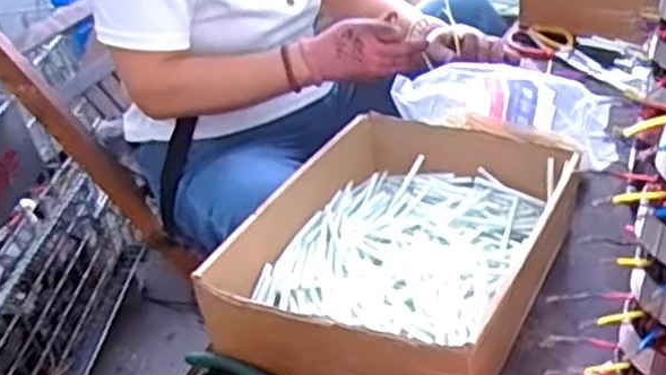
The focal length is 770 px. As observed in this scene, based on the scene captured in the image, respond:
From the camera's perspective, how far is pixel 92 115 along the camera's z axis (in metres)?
1.336

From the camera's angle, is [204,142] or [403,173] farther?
[204,142]

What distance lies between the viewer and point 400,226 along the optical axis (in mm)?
759

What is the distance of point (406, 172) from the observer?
0.837 m

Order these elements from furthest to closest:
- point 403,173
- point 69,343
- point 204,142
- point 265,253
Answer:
point 69,343 > point 204,142 > point 403,173 > point 265,253

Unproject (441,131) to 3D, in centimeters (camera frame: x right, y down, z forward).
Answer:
(11.4, -5.7, 79.9)

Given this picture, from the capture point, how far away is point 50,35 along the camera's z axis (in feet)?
4.143

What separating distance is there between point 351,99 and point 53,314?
586 millimetres

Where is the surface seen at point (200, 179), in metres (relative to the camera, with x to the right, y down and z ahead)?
(-0.180, -0.009, 1.091)

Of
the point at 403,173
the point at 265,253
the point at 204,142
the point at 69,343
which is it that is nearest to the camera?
the point at 265,253

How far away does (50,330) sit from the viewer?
4.083 ft

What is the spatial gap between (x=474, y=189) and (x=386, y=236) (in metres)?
0.117

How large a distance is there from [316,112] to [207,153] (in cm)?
17.6

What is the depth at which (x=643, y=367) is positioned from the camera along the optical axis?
1.411 feet

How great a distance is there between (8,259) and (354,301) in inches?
27.11

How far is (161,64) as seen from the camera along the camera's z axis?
1.008 m

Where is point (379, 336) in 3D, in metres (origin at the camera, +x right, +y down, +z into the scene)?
(0.034, 0.108, 0.549)

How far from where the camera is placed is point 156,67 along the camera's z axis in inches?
39.86

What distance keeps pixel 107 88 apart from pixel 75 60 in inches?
5.62

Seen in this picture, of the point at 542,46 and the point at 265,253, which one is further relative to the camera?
the point at 542,46

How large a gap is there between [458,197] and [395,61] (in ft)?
0.898

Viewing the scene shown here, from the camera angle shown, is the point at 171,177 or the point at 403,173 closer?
the point at 403,173

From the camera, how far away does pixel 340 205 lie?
778 mm
